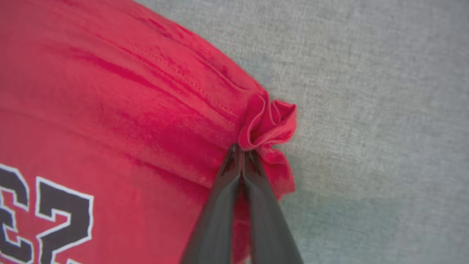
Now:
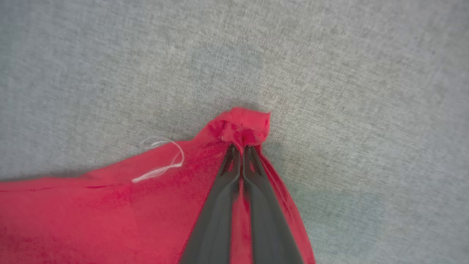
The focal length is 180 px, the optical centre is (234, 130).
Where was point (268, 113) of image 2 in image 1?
moved
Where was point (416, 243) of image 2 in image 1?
out of view
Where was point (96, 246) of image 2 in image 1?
out of view
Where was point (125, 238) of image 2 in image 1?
out of view
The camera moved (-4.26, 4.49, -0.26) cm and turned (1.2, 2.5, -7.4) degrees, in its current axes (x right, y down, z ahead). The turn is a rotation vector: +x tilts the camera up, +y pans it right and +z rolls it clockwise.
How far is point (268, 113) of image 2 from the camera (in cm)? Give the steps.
Same point in image 1: it moved, so can't triangulate
Depth by eye ~ 8.9 cm
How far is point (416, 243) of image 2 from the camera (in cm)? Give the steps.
Same point in image 1: out of view, so can't triangulate
Depth by eye ~ 10.3 cm
